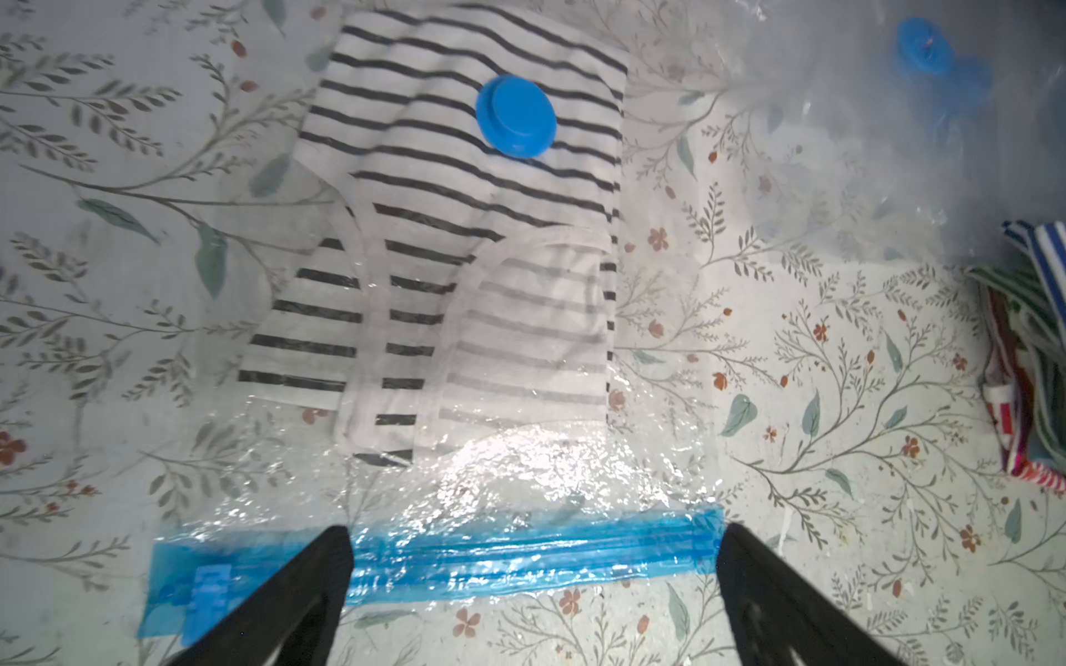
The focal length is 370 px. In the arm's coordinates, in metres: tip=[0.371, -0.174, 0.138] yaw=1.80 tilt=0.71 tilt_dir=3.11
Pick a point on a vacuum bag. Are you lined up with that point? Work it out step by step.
Vacuum bag: pixel (547, 478)
Spot straight below the gripper: (486, 474)
Offset right in the image ~ 0.036 m
Offset up in the image ~ -0.003 m
Image right, in the arm's axes = (cos(yaw), sin(yaw)) = (cos(1.80), sin(1.80)) = (-0.227, 0.974)
Image up, in the arm's axes = (-sin(yaw), cos(yaw)) = (-0.974, -0.227)
Move = offset right * image right + offset up * image up = 0.036 * (-0.227, 0.974) + (-0.003) * (-0.974, -0.227) = (-0.005, 0.036) m
Target = tip + move = (0.371, -0.174) + (-0.005, 0.036) = (0.366, -0.138) m
Distance to move = sqrt((-0.005)**2 + 0.036**2) = 0.036 m
Lined up (within 0.02 m)? 0.036 >= 0.02, so no
